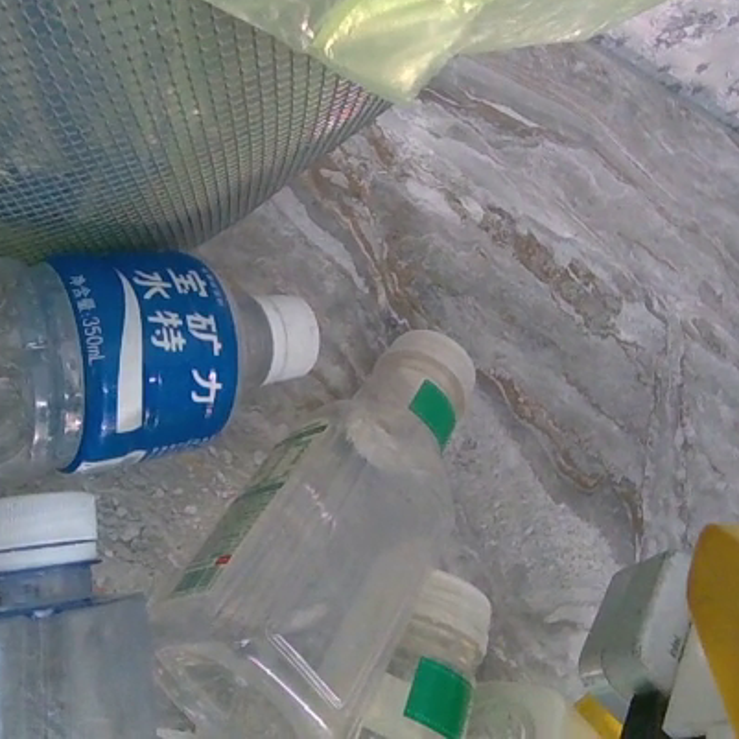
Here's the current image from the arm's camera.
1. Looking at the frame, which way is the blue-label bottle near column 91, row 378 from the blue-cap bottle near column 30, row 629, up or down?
up
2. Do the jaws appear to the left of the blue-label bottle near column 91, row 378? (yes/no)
no
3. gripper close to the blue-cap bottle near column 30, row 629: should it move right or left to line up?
left
